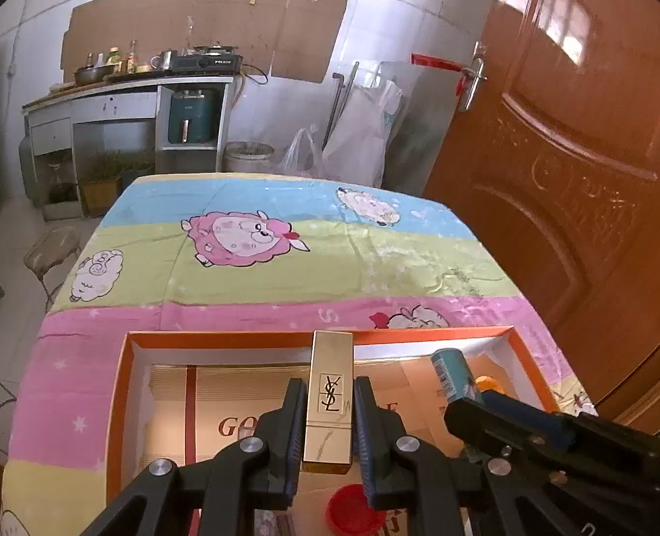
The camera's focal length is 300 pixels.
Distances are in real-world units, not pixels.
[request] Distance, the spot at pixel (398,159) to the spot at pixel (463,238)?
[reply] 113.2 centimetres.
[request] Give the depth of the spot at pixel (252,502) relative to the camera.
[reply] 5.8 centimetres.
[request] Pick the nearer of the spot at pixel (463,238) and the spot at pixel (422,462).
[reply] The spot at pixel (422,462).
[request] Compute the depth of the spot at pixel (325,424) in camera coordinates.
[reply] 9.8 centimetres.
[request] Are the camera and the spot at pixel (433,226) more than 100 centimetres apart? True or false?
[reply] False.
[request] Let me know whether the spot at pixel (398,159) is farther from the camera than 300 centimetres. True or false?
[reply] False.
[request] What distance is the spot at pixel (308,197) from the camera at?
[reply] 40.4 centimetres.
